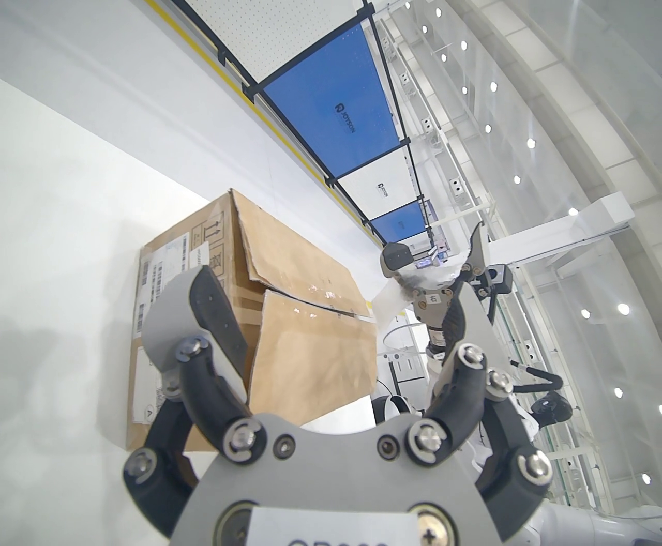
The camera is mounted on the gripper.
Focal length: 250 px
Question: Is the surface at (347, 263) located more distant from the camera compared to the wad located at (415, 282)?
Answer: Yes

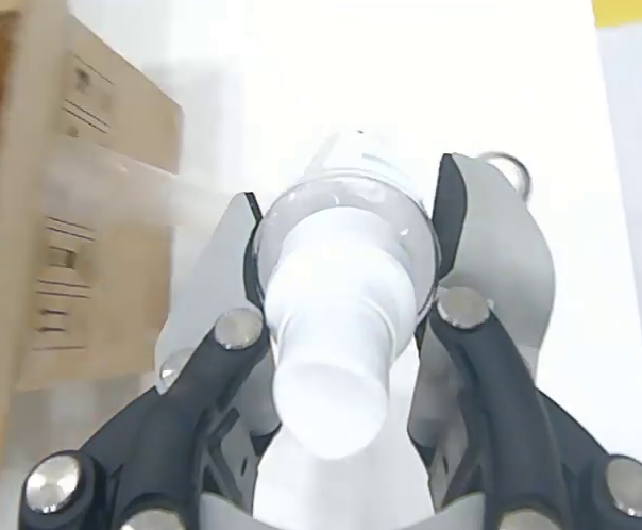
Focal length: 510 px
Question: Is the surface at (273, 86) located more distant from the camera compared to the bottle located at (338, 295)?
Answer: Yes

